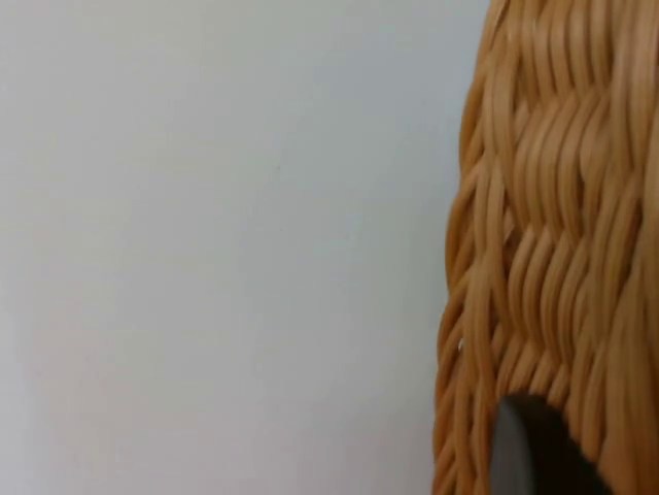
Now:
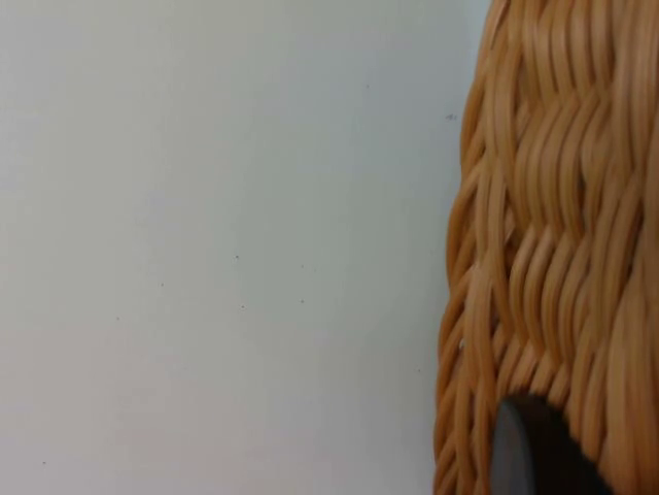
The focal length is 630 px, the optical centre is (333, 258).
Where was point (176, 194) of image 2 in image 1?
[217, 90]
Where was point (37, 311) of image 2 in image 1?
[44, 199]
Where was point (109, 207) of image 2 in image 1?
[140, 92]
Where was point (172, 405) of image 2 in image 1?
[185, 336]
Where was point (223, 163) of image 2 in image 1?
[274, 65]
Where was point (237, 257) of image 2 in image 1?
[276, 176]
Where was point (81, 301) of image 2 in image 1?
[96, 196]
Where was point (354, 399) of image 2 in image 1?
[387, 363]
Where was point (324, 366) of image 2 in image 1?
[358, 319]
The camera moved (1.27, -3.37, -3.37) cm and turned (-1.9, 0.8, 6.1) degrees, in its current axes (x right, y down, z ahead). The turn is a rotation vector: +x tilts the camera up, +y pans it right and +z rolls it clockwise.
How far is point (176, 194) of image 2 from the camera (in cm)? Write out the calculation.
In image 1: (217, 90)
Lens distortion: small
Corrected for the turn = (217, 90) rotated by (1.9, -0.8, -6.1) degrees = (188, 81)
Parallax in y = 81 - 194 = -113 px
Pixels from centre = 81 - 258 = -177 px
Depth = (focal length * move down - pixels from centre * move ahead) / parallax = (630 * (-3.37) - (-177) * (-3.37)) / (-113) = (-2123.1 - 596.49) / (-113) = -2719.59 / (-113) = 24.1 cm
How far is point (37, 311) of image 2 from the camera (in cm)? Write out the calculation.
In image 1: (44, 199)
Lens distortion: small
Corrected for the turn = (44, 199) rotated by (1.9, -0.8, -6.1) degrees = (27, 209)
Parallax in y = 209 - 311 = -102 px
Pixels from centre = 209 - 258 = -49 px
Depth = (focal length * move down - pixels from centre * move ahead) / parallax = (630 * (-3.37) - (-49) * (-3.37)) / (-102) = (-2123.1 - 165.13) / (-102) = -2288.23 / (-102) = 22.4 cm
